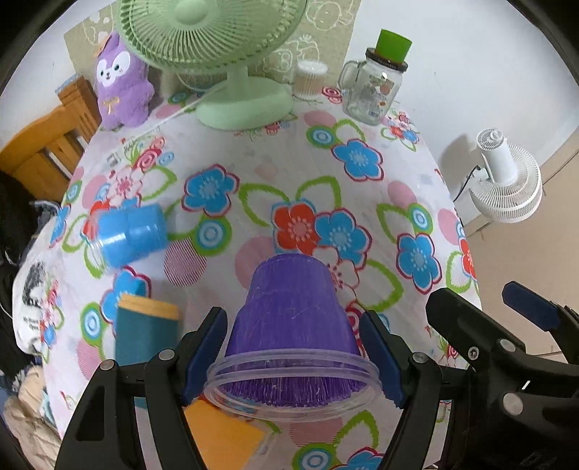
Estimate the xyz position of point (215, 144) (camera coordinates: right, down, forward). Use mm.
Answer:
(-115, -162, 296)

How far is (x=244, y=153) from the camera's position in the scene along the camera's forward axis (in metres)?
0.293

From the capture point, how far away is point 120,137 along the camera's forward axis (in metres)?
0.293

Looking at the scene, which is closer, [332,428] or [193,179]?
[332,428]

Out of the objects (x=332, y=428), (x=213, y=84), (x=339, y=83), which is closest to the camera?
(x=332, y=428)

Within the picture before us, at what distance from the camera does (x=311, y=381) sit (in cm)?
9.6

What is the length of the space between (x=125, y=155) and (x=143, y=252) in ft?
0.738

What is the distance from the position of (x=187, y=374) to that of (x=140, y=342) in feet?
0.443

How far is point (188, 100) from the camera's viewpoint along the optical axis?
337 millimetres

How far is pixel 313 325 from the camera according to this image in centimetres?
8.8

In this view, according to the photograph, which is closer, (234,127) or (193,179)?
(193,179)

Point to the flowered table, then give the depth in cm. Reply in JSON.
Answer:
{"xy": [361, 201], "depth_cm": 28.3}

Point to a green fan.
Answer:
(231, 72)

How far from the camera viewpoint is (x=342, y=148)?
12.44 inches

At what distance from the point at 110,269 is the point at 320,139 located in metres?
0.360

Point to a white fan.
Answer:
(507,180)

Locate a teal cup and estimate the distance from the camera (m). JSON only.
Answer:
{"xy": [146, 336], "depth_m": 0.154}

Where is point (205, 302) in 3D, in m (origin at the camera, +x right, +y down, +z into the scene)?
(-0.092, 0.054, 0.220)

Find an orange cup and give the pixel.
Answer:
(220, 437)

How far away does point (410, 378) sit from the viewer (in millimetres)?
62

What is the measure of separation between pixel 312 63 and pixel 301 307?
1.386ft

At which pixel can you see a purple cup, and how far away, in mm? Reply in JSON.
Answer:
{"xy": [292, 318], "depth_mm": 92}

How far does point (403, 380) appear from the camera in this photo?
0.061 metres
